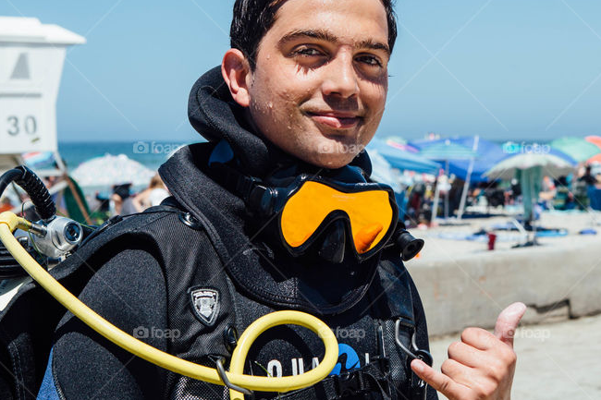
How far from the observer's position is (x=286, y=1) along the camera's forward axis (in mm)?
1546

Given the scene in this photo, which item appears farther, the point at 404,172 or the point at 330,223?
the point at 404,172

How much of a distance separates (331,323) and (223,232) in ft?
0.98

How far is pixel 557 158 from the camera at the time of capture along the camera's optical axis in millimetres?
17648

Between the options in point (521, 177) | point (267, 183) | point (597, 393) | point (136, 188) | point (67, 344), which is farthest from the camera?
point (136, 188)

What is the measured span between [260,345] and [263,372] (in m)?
0.05

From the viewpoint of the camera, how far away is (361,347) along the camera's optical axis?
157 centimetres

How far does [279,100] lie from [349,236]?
0.32 m

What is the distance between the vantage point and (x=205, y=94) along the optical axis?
1.67m

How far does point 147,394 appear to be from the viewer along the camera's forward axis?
51.8 inches

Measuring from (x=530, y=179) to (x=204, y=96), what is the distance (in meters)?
17.5

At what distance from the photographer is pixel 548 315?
315 inches

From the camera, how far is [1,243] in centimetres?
162

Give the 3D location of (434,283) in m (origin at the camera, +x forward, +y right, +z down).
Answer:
(7.45, 1.34, 0.84)

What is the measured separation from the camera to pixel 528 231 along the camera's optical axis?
18475 mm

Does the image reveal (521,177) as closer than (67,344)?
No

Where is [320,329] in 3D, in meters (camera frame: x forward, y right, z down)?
(1.39, 0.04, 0.24)

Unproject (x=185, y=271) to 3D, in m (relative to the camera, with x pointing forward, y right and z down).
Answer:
(1.37, -0.21, 0.13)

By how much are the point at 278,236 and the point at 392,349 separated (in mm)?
364

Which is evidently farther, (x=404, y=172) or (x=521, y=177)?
(x=404, y=172)

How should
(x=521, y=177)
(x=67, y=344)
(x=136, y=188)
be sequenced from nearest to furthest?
(x=67, y=344), (x=521, y=177), (x=136, y=188)

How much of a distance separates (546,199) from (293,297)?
25075mm

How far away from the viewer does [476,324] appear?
7.56m
